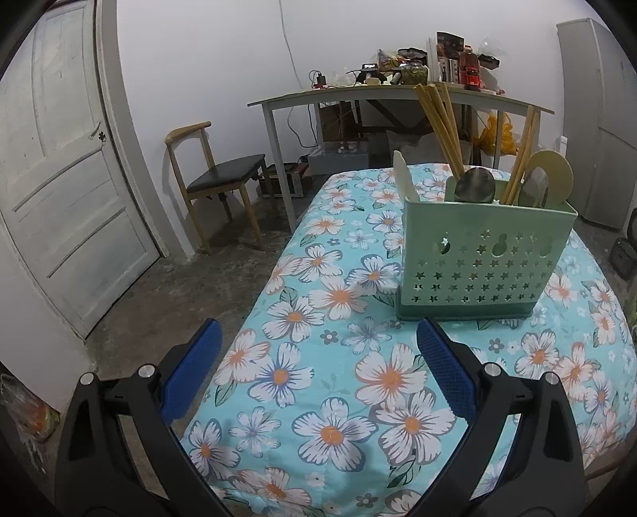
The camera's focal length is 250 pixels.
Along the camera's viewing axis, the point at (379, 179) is 21.6 inches out.
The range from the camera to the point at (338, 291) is 11.7 inches.
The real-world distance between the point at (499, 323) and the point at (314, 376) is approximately 8.4 inches.
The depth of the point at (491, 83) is 50.2 inches.
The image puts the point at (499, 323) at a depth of 8.4 inches.
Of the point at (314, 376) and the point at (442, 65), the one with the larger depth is the point at (442, 65).
